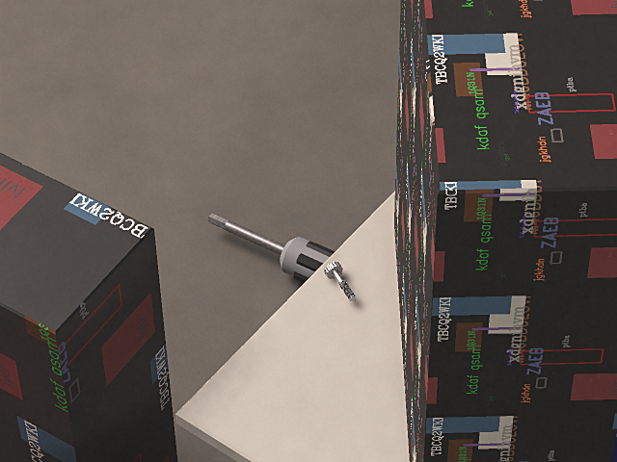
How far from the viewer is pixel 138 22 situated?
3.666 feet

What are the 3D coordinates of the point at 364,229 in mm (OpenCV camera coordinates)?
(23, -1, 853)

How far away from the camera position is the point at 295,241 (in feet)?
3.239

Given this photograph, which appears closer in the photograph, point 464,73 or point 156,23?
point 464,73

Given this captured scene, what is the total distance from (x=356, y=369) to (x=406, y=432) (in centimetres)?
3.5

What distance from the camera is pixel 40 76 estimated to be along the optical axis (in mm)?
1091

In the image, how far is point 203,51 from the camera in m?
1.102

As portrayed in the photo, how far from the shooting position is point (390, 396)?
0.797m

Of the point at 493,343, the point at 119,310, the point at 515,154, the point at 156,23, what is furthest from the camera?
the point at 156,23

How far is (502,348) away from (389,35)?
48.9 centimetres

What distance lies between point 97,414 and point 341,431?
102 millimetres

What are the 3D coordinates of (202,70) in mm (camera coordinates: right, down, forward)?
(-55, -84, 1092)

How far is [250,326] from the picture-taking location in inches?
38.51

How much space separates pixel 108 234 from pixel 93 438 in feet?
0.290

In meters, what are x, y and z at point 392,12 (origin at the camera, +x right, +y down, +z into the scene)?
(0.045, -0.118, 1.121)

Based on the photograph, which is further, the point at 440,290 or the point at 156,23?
the point at 156,23

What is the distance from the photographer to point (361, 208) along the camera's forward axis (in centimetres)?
102.7

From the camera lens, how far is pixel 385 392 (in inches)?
31.41

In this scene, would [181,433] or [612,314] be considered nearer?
[612,314]

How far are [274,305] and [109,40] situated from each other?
0.668ft

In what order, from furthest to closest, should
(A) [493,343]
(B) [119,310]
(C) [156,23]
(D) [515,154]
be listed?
(C) [156,23] → (B) [119,310] → (A) [493,343] → (D) [515,154]

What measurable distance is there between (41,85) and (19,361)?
32.1 centimetres

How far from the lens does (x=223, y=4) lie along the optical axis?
1.126 m
